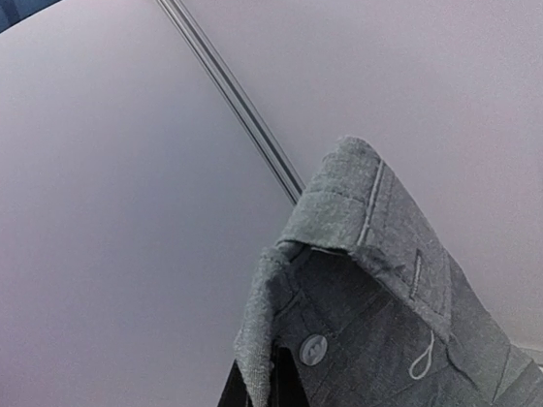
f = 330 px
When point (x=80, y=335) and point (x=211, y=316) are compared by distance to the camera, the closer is point (x=80, y=335).
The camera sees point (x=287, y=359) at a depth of 3.4 inches.
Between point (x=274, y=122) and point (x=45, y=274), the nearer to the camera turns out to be point (x=45, y=274).
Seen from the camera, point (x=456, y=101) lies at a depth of 12.0 inches.
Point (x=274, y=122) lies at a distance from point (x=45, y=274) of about 19.2 inches.
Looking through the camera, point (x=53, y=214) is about 18.5 inches away.
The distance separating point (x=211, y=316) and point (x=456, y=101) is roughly 20.1 inches.
